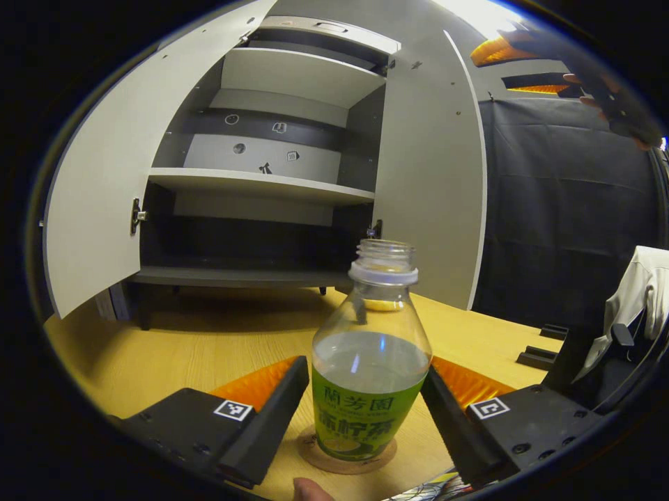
Give the depth of the spot at column 238, row 358 relative to the camera. Use a full sentence.
Seen from the camera, the spot at column 238, row 358 lies at a depth of 0.317 m.
Calculate the distance from the spot at column 327, row 98 to the spot at column 378, row 309. Use a full sentence.
The segment joining the spot at column 327, row 98 and the spot at column 378, row 309 has a length of 0.822 m.
the depth at the spot at column 175, row 319? Use a full sentence.
The spot at column 175, row 319 lies at roughly 0.389 m from the camera.
From the camera's point of view, how much farther is the spot at column 327, row 98 than the spot at column 400, row 332? Use a full sentence.
The difference in camera distance, the spot at column 327, row 98 minus the spot at column 400, row 332, is 0.515 m.
Report the point-to-point distance between the spot at column 175, row 319 and the spot at column 360, row 268. Use a full sentence.
The actual distance between the spot at column 175, row 319 and the spot at column 360, row 268 is close to 0.499 m.
Distance from camera to the spot at column 363, row 280: does it exceed 0.3 m?
No.
Camera-to-spot at column 360, row 268 range? Use a full sentence.
The spot at column 360, row 268 lies at roughly 0.110 m from the camera.
